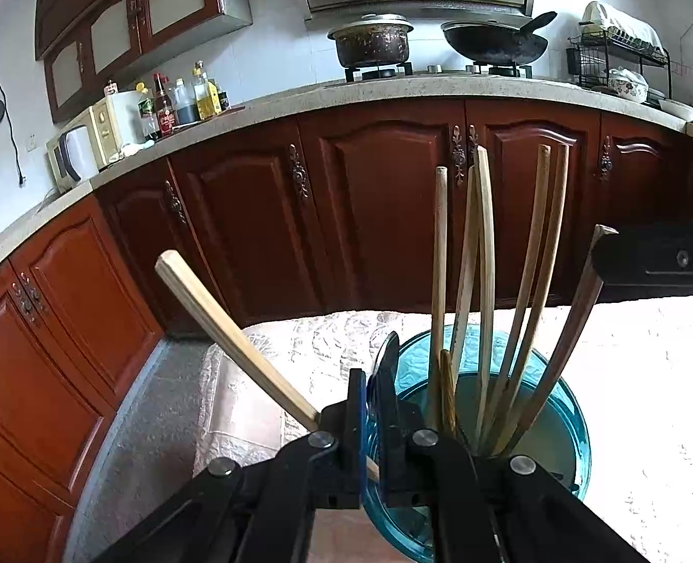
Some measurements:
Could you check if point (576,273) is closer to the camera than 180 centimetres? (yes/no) yes
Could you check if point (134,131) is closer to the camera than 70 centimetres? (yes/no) no
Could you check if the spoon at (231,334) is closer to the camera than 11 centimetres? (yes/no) yes
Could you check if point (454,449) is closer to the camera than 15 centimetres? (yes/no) yes
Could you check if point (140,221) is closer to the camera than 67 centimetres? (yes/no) no
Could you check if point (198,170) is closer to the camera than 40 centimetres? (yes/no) no
